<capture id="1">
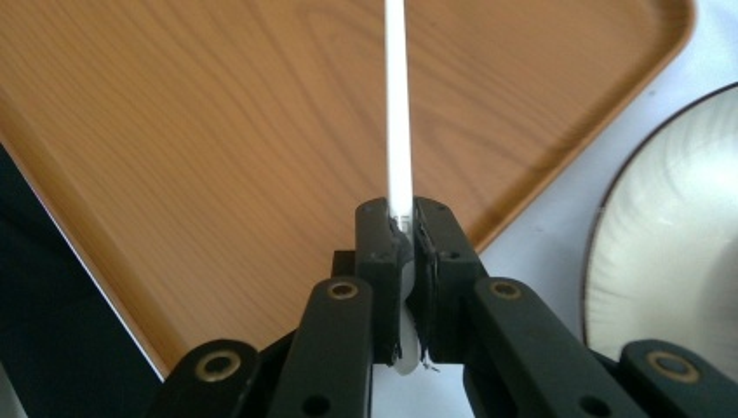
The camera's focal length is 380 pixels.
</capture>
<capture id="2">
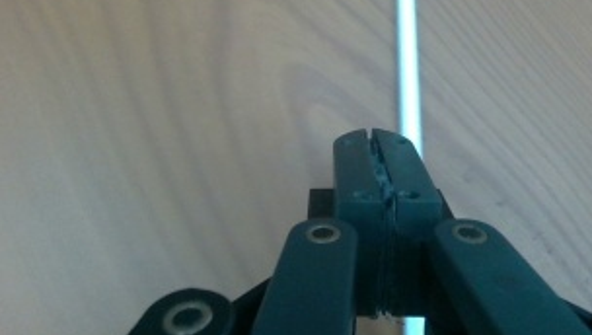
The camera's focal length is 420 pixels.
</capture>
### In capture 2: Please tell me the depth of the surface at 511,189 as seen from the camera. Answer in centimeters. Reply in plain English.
That's 11.8 centimetres.

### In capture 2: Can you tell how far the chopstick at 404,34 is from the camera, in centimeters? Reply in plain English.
That's 13.1 centimetres.

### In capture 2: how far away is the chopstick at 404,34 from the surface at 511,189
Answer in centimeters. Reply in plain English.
approx 5.8 centimetres

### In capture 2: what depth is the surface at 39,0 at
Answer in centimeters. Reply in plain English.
I'd estimate 15.8 centimetres.

